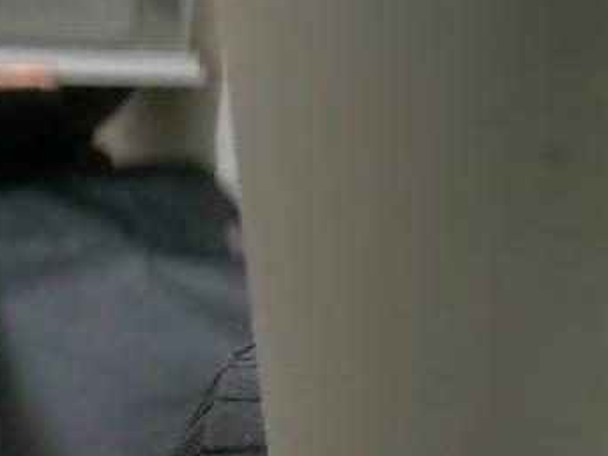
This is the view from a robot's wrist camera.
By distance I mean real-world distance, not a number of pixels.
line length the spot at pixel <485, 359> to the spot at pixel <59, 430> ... 30.1 centimetres
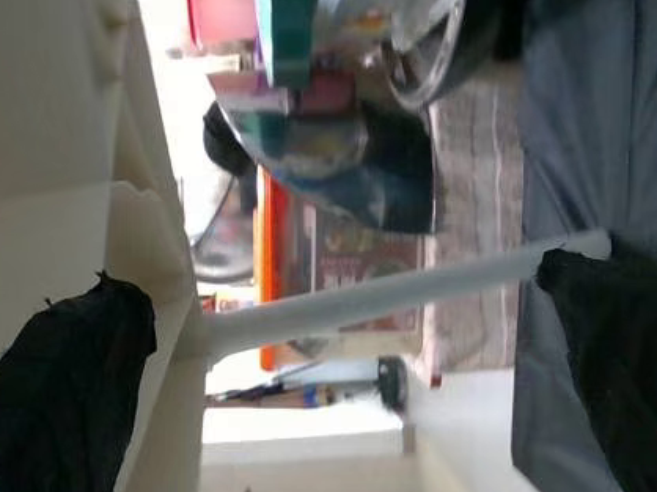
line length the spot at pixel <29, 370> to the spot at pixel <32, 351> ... 0.4 centimetres
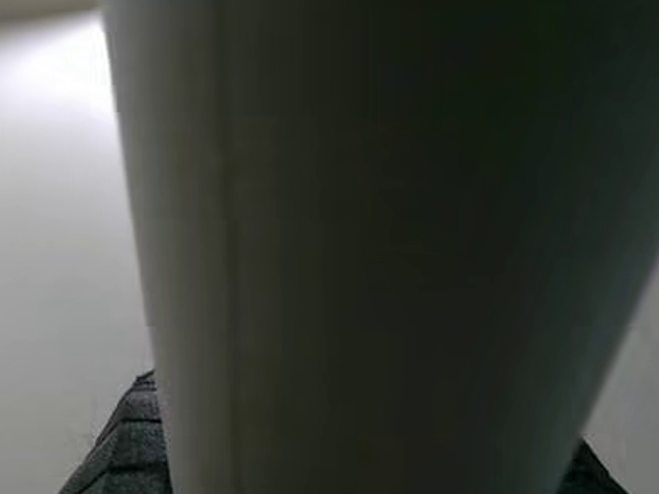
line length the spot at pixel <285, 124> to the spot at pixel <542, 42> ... 1.7 centimetres
